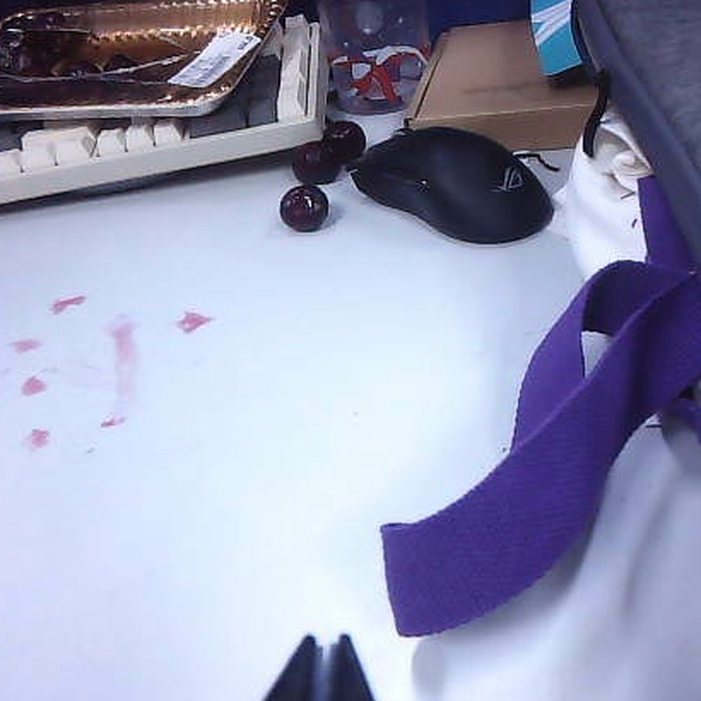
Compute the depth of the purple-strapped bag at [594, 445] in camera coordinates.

21.6 cm

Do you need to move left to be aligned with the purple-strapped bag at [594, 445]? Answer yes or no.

No

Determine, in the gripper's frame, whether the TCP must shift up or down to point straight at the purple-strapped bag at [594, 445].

Down

